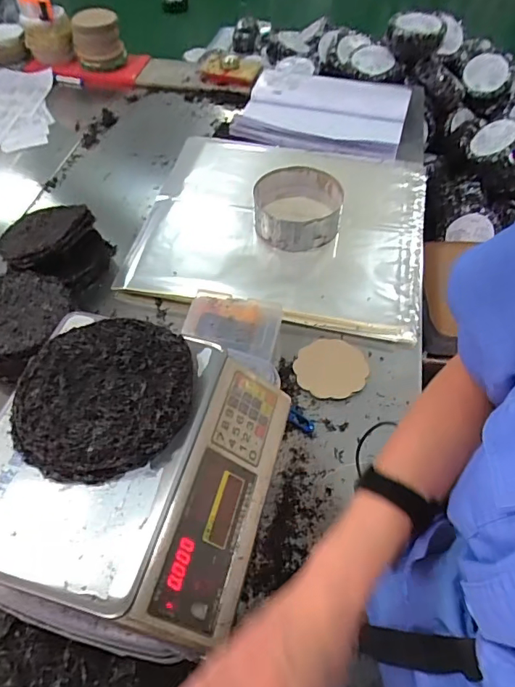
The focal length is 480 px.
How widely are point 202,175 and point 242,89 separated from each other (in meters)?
0.572

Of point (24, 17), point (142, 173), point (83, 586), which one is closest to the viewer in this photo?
point (83, 586)

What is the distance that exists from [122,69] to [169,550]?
1.651 m

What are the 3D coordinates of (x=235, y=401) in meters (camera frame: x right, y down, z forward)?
(-0.029, 0.076, 0.625)

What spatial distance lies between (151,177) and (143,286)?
517 mm

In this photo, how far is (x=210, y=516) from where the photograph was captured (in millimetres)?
549

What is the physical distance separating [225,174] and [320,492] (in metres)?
0.865

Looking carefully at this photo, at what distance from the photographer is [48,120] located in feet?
4.783

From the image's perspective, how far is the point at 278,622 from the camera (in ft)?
1.173

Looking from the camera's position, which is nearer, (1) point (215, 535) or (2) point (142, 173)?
(1) point (215, 535)

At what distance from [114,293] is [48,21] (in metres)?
1.059

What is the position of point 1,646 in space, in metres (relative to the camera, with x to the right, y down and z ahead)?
(-0.353, 0.418, 0.657)

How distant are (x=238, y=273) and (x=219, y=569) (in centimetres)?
69.5

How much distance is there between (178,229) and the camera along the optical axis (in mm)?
1150

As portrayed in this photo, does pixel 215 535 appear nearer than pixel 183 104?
Yes

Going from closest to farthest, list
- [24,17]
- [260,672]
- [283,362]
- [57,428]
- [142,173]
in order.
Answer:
[260,672] < [57,428] < [283,362] < [142,173] < [24,17]

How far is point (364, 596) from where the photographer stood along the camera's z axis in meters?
0.361

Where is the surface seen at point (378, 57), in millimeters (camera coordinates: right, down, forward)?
(478, -1133, 1885)

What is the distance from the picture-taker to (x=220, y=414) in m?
0.598

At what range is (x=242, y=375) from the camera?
0.652 meters

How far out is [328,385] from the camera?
139.0 cm

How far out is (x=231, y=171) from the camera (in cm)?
129.0

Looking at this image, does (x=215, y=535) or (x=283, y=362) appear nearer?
(x=215, y=535)
